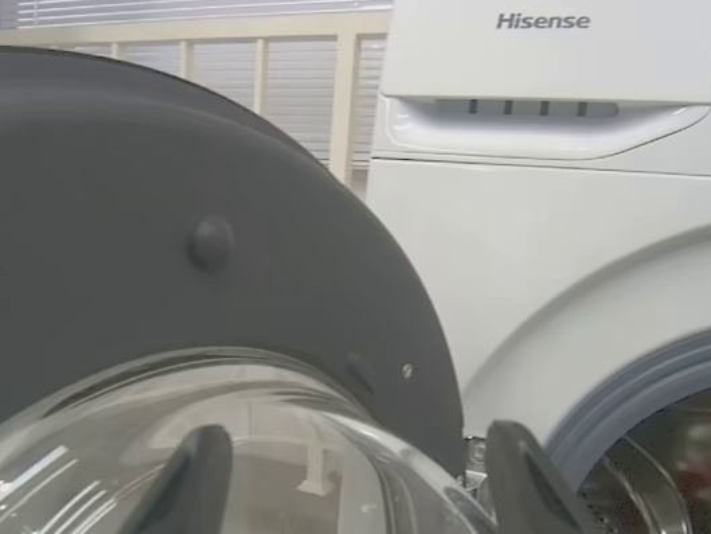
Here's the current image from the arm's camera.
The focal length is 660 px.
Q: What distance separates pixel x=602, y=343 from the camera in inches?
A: ~15.8 inches
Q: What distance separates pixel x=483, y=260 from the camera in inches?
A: ~16.4 inches
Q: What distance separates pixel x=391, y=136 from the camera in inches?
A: ~17.9 inches
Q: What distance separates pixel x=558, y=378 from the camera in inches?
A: ~16.2 inches
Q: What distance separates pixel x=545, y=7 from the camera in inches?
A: ~16.7 inches
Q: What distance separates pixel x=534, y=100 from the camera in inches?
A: ~16.6 inches
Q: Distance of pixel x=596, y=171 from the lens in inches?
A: ~15.6 inches
